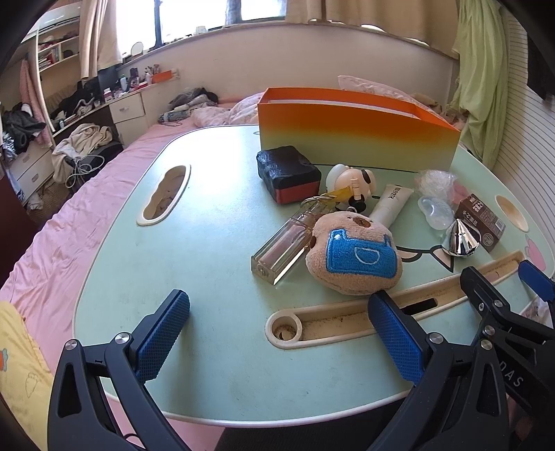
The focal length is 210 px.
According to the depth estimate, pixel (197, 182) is 20.7 centimeters from the camera.
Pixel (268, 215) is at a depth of 16.5 centimeters.
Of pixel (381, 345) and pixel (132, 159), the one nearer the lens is pixel (381, 345).
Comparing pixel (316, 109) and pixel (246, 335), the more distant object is pixel (316, 109).
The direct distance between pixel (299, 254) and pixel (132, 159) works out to 104.6 centimeters.
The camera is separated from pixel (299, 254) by 12.4 centimeters.
